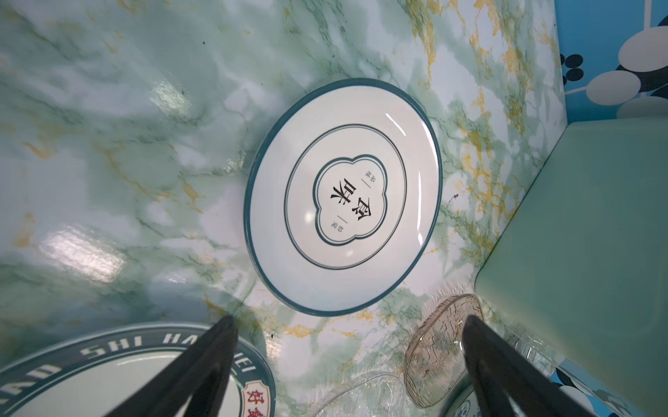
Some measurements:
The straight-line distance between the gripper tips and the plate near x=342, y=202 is 0.110 metres.
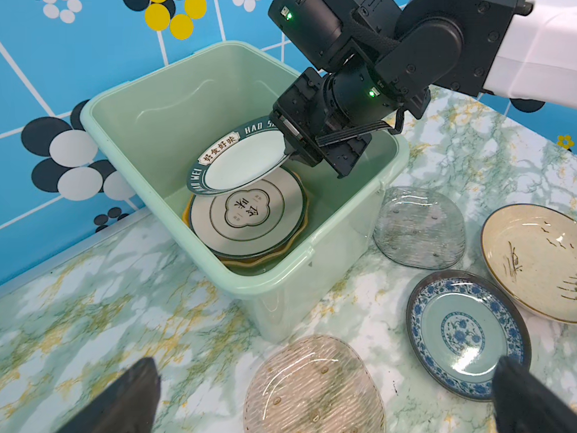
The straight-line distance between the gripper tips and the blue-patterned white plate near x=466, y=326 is 0.418 metres.
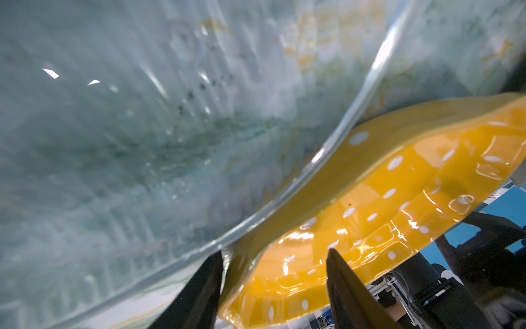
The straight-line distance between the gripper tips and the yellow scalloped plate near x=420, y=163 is 0.097 metres.
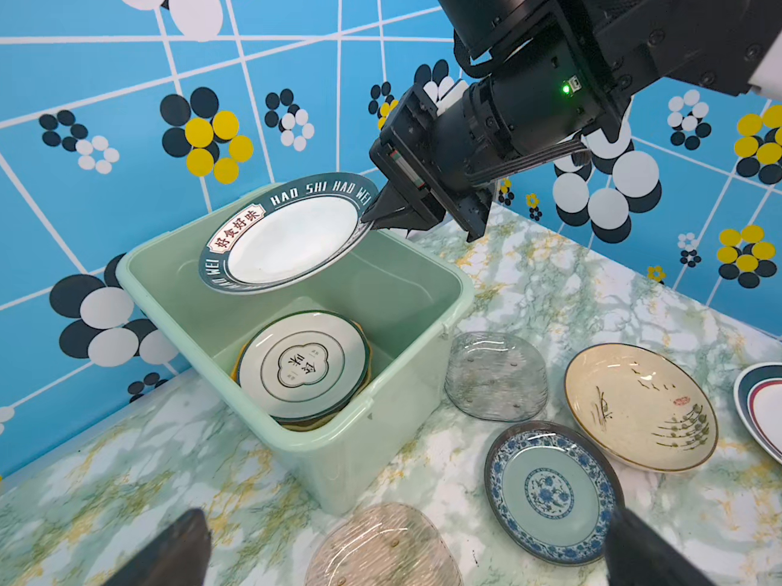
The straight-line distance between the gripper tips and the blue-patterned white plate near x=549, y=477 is 0.445 metres.
